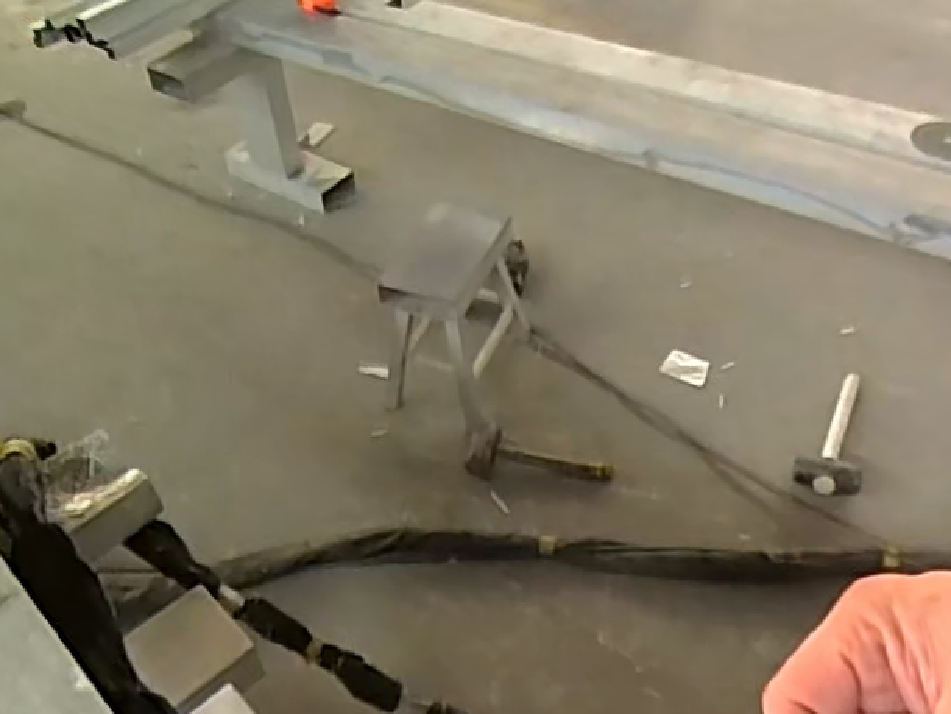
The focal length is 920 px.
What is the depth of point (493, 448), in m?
1.63
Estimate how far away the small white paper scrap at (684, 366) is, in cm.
182.2
